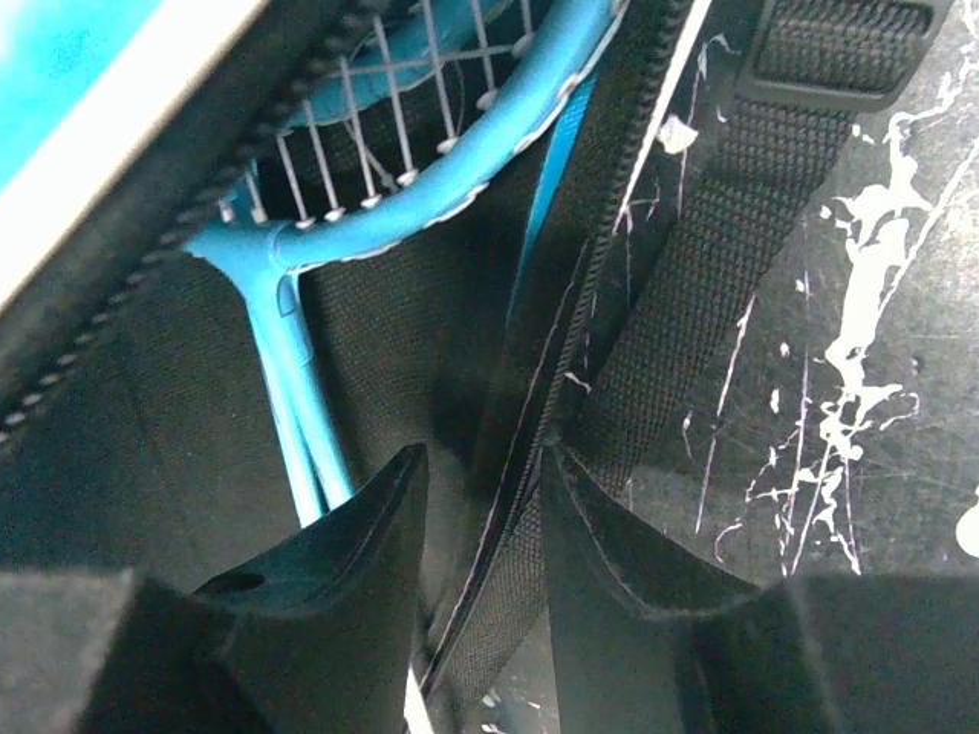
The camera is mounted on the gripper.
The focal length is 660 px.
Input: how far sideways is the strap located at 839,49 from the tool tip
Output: Right 5.5 centimeters.
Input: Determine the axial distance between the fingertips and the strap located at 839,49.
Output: 2.1 centimeters.
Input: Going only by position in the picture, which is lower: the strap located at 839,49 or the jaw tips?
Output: The jaw tips.
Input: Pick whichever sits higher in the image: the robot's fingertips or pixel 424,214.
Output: Pixel 424,214.
